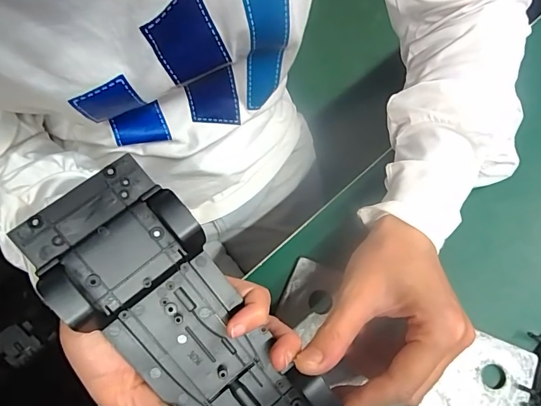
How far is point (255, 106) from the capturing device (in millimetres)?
381

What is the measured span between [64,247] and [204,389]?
0.11 m

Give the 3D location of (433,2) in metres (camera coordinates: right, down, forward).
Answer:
(0.129, -0.156, 0.325)

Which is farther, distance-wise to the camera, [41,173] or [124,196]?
[41,173]

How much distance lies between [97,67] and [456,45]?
261 millimetres

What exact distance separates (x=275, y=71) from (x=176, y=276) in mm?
206

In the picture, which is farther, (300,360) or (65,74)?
(65,74)

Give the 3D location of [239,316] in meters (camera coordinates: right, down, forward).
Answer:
(-0.017, 0.062, 0.222)

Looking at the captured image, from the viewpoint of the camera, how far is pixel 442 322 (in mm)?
219

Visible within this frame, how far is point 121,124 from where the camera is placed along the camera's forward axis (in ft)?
1.18

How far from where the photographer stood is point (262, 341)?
0.771ft

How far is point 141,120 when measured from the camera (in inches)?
14.41

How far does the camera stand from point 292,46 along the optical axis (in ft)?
1.09

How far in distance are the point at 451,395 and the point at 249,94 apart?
29.5cm

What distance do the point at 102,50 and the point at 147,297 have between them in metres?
0.15

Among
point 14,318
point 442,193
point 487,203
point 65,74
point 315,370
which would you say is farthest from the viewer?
point 14,318

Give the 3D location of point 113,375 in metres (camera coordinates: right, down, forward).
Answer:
(-0.082, 0.091, 0.215)

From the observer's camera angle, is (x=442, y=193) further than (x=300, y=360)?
Yes

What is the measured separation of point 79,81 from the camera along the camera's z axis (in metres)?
0.26

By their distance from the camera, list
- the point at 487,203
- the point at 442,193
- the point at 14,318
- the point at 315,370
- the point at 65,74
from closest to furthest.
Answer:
the point at 315,370 < the point at 65,74 < the point at 442,193 < the point at 487,203 < the point at 14,318

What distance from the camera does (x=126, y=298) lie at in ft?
0.72

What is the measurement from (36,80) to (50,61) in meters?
0.01

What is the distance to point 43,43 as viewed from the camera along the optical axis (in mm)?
237
